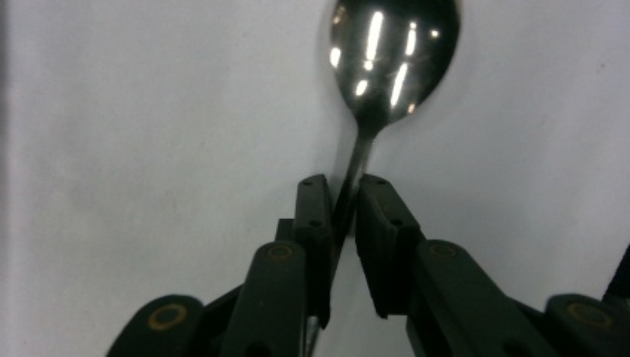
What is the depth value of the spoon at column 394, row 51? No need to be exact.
About 8 centimetres.
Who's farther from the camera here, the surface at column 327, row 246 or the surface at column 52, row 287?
The surface at column 52, row 287.
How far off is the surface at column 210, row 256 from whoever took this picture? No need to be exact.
About 11 centimetres.
